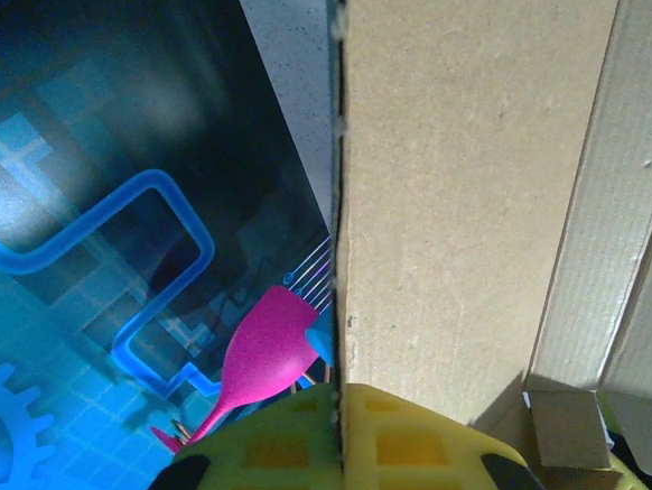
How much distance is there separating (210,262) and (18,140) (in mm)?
213

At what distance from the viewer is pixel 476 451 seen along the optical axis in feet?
0.21

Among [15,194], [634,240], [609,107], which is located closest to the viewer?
[609,107]

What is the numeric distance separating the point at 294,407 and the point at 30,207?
344 millimetres

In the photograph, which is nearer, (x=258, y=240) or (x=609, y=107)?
(x=609, y=107)

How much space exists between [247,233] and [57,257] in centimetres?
19.4

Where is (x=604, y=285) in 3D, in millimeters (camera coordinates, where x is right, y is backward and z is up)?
(130, -199, -19)

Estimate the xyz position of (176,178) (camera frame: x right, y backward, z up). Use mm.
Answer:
(-141, -417, 62)

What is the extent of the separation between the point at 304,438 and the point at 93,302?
1.280 feet

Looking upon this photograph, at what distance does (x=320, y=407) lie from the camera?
0.266 ft

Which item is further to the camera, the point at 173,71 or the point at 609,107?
the point at 173,71

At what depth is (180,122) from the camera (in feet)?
1.31

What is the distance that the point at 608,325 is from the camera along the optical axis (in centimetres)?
21.1

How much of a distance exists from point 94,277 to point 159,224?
0.240 ft

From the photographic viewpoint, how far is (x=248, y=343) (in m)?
0.41

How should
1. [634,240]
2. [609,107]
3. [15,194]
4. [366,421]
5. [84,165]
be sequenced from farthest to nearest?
1. [84,165]
2. [15,194]
3. [634,240]
4. [609,107]
5. [366,421]

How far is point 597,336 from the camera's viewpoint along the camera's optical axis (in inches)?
8.48

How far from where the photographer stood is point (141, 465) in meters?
0.51

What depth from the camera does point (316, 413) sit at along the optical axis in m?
0.08

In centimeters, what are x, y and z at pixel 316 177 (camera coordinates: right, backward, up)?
(-1.1, -53.0, 8.1)

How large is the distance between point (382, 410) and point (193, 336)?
460 mm

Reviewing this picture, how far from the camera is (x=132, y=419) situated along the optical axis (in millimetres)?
481
